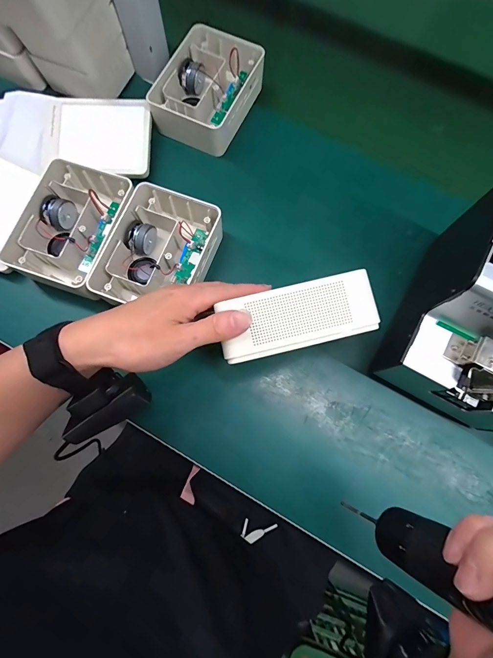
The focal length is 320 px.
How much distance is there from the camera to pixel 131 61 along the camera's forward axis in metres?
0.45

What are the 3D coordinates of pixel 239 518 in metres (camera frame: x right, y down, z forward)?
(-0.009, 0.253, 0.429)

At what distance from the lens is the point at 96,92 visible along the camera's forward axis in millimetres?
416

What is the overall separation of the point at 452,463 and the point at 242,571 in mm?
275

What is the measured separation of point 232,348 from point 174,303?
61 mm

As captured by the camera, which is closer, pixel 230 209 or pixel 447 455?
pixel 447 455

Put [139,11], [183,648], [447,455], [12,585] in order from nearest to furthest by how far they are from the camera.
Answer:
[12,585] → [183,648] → [447,455] → [139,11]

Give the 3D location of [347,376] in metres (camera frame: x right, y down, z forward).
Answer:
(0.114, 0.054, 0.366)

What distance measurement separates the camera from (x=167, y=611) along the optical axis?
0.885 ft

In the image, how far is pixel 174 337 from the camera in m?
0.25

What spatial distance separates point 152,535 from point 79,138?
0.47m

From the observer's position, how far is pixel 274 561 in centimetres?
41.2

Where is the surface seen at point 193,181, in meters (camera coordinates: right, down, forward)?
(-0.070, -0.193, 0.422)

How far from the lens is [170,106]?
414 mm

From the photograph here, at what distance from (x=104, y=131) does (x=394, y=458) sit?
516mm

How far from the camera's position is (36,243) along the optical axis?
14.83 inches

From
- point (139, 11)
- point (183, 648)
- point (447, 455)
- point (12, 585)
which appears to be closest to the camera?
point (12, 585)

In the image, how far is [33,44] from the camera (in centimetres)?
39.9

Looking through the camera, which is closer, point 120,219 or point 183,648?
point 183,648

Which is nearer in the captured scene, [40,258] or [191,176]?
[40,258]

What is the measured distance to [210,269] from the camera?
394 mm

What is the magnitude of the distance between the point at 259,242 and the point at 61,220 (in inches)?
9.49

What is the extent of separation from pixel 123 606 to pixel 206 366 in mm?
216
